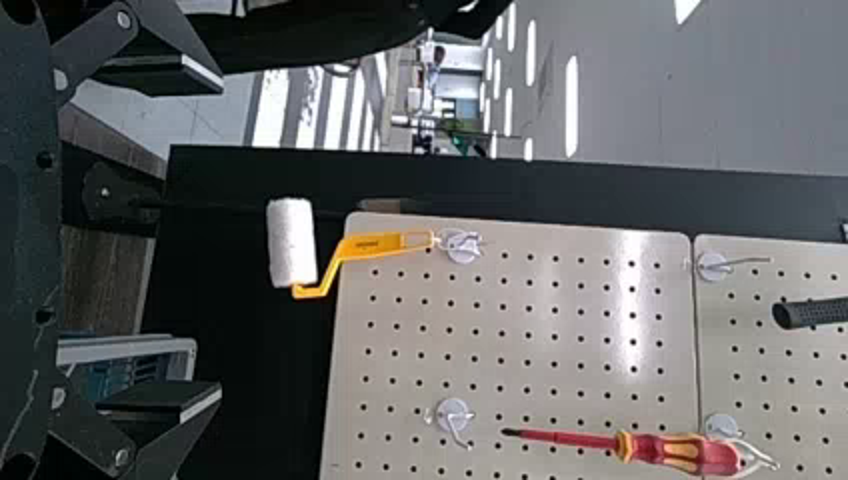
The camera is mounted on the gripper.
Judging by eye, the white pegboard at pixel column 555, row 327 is 47.8 cm from the camera.
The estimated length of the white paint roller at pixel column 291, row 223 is 8.7 cm.
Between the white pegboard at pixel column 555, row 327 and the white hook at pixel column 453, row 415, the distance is 14.6 cm.
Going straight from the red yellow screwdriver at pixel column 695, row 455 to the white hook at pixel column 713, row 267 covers 21.8 cm.
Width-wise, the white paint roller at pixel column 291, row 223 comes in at 4.5 cm.
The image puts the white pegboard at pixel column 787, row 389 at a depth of 46.2 cm.
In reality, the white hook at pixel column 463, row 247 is 4.8 cm wide.
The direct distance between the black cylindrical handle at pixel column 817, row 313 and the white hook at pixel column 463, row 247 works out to 34.3 cm.
